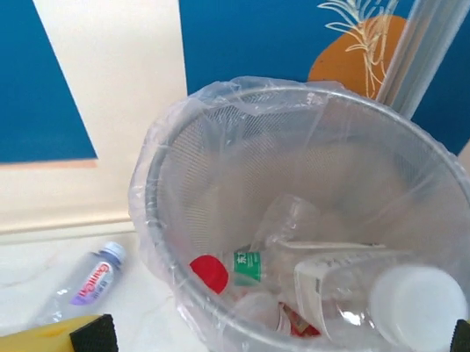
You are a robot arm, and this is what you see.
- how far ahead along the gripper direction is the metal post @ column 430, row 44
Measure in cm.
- approximately 36.6 cm
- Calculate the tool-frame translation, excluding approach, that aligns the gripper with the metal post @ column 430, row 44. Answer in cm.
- 16.7 cm to the right; 6.7 cm up
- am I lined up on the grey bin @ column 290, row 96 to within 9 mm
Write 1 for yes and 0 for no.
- 0
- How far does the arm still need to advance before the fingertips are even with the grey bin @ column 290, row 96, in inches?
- approximately 11.2 in
